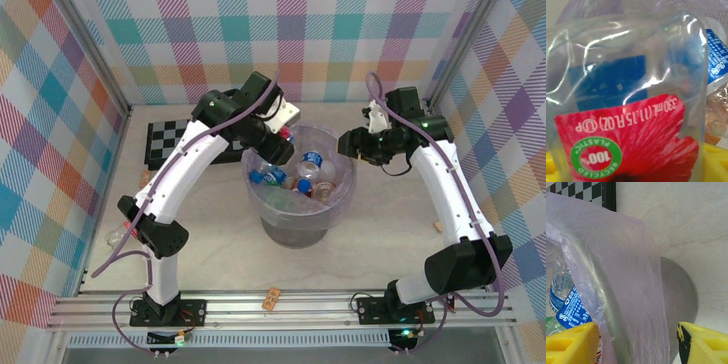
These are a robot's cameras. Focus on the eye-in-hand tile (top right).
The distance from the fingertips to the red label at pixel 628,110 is 0.047 metres.
